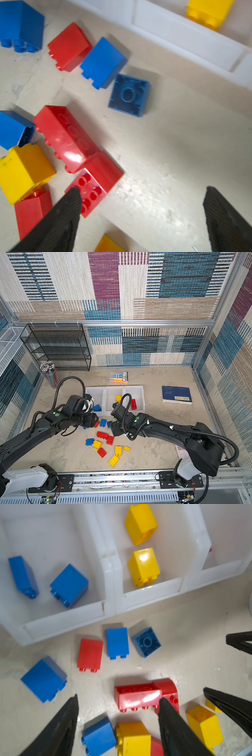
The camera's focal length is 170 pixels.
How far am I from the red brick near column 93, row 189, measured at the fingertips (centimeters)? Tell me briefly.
The gap is 8.8 cm.
